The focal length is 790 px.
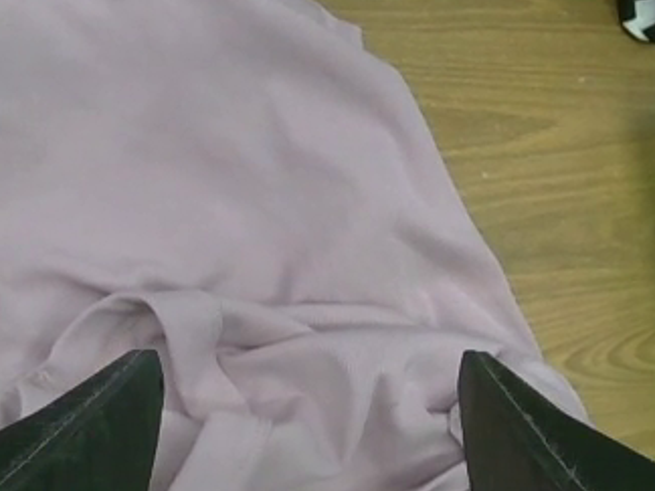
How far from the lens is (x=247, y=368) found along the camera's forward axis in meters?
0.326

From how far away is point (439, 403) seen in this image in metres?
0.344

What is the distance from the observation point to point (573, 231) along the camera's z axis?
0.439 m

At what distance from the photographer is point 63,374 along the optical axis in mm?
307

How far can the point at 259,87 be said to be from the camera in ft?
1.150

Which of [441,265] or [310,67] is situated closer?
[310,67]

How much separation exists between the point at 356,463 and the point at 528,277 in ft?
0.501

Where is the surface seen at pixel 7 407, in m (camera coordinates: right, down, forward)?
(-0.117, 0.059, 0.290)

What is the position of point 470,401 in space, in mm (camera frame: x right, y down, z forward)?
(25, 27, 138)

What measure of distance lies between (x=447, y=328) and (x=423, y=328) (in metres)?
0.027

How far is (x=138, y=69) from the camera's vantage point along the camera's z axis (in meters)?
0.336

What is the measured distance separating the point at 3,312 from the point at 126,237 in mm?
57

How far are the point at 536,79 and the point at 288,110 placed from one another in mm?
171

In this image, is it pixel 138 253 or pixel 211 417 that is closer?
pixel 211 417

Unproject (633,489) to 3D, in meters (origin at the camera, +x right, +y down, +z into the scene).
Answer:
(0.032, 0.025, 0.080)

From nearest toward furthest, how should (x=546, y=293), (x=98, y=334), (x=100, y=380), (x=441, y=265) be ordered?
(x=100, y=380), (x=98, y=334), (x=441, y=265), (x=546, y=293)

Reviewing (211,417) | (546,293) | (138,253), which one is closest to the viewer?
(211,417)

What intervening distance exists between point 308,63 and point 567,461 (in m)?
0.287

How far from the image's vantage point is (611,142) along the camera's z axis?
0.465 m

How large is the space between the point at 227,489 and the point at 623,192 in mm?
298

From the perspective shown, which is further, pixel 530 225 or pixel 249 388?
pixel 530 225

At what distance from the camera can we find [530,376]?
0.361 m

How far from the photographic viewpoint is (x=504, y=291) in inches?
15.68
